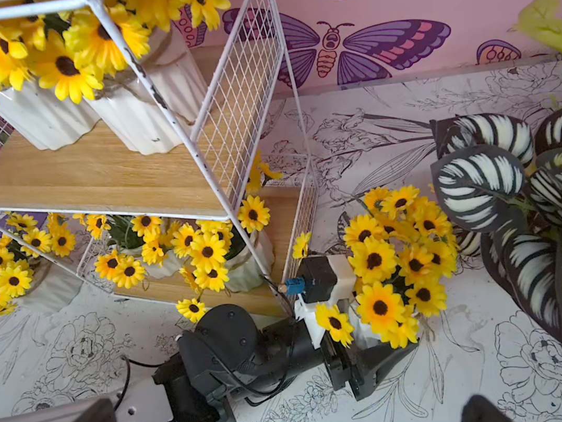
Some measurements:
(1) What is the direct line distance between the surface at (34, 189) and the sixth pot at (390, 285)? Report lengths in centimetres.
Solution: Straight-line distance, the surface at (34, 189) to the sixth pot at (390, 285): 33cm.
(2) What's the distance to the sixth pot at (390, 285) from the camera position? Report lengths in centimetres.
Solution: The depth at the sixth pot at (390, 285) is 29cm.
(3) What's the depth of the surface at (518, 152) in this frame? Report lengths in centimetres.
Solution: Measured from the camera, the surface at (518, 152) is 24cm away.
